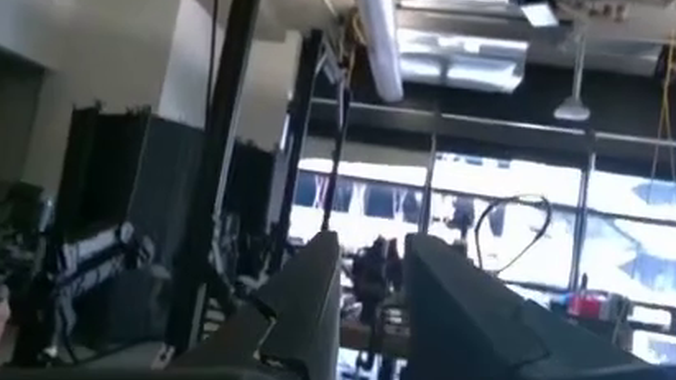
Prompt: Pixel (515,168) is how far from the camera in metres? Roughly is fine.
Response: 4.7 m

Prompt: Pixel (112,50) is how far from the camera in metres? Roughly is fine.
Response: 4.4 m

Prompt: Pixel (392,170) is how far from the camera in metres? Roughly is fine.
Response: 4.9 m

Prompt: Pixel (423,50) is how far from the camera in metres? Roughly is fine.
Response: 4.5 m

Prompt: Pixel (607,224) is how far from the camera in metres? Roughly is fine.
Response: 4.5 m

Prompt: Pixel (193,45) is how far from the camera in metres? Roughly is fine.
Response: 4.7 m

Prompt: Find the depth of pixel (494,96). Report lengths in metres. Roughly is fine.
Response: 4.9 m

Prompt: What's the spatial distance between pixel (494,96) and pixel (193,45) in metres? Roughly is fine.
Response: 2.7 m

